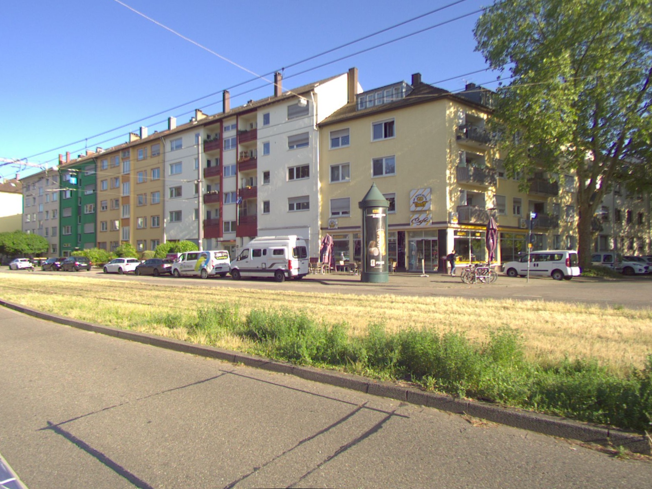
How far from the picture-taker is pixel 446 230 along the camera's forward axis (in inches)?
1157

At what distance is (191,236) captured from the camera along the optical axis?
1744 inches

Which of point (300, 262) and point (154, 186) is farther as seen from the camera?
point (154, 186)

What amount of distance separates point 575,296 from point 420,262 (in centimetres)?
1766

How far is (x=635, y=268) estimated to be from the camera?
3387cm

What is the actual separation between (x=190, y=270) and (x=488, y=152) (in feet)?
81.2

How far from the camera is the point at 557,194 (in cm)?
3775

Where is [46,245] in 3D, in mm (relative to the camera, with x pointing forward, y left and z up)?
(63681, 45903, -158)

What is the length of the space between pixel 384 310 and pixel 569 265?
67.8 ft

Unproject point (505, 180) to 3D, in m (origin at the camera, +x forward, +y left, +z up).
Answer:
(34.21, -14.53, 5.03)

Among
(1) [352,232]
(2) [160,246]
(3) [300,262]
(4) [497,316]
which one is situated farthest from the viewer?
(2) [160,246]

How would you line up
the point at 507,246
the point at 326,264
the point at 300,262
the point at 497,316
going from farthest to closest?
the point at 507,246
the point at 326,264
the point at 300,262
the point at 497,316

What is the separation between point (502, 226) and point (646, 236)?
108ft

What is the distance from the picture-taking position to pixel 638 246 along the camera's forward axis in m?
52.1

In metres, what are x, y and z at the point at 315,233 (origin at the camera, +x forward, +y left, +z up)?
(34.97, 0.93, 0.94)

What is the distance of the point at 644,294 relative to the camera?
16.2 meters

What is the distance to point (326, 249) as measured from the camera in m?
31.4

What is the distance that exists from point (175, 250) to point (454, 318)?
37.6 meters

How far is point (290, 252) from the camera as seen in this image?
971 inches

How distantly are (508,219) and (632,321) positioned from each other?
91.1 ft

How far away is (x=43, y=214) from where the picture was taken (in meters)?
66.6

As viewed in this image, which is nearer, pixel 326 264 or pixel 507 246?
pixel 326 264

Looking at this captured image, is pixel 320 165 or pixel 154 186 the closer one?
pixel 320 165
